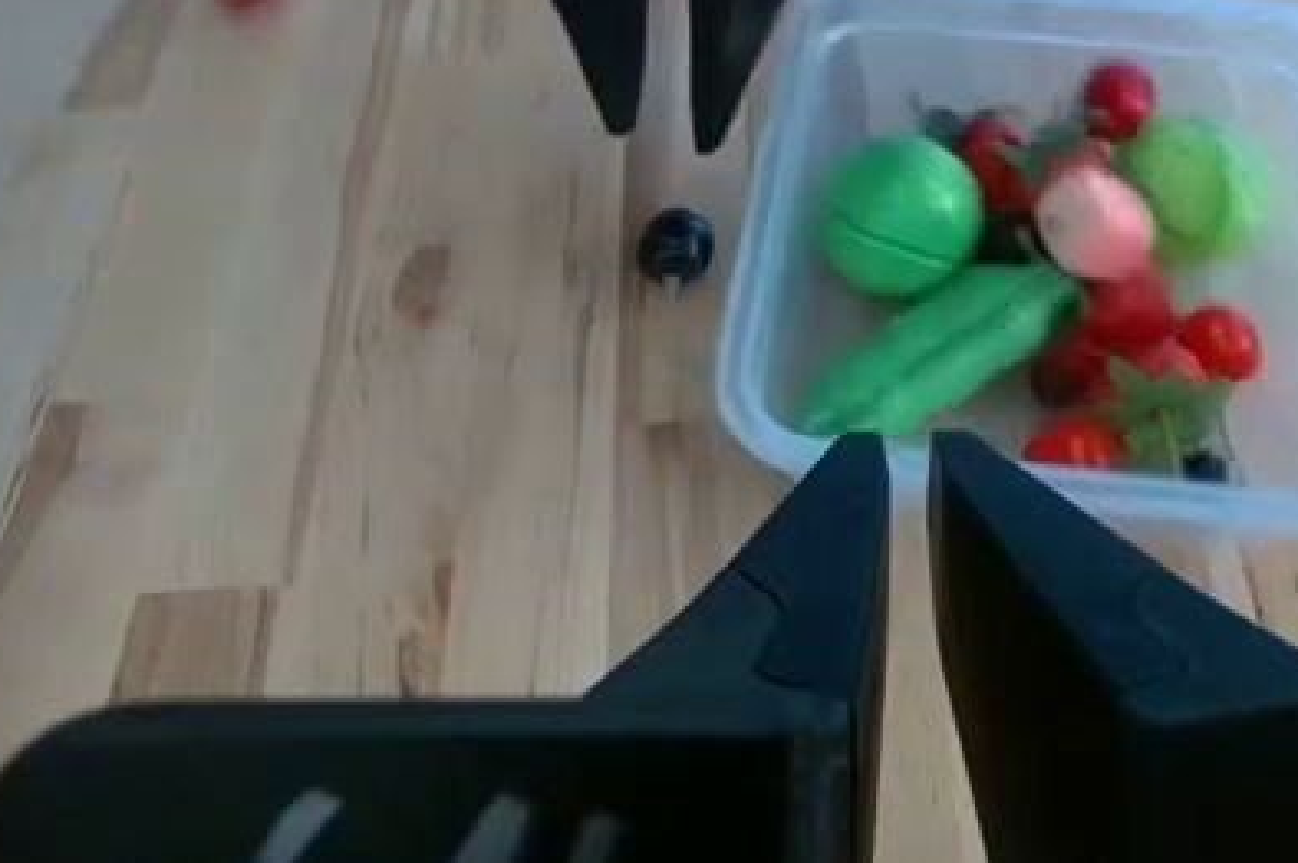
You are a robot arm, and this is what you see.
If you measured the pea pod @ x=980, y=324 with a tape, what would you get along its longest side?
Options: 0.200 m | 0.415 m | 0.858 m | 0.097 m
0.097 m
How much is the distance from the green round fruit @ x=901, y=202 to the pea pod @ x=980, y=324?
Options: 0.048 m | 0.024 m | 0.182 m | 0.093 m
0.048 m
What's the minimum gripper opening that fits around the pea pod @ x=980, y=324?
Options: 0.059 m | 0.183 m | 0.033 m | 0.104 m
0.033 m
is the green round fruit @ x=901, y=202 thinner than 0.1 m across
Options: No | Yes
Yes
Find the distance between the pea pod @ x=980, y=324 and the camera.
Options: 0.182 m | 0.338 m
0.338 m
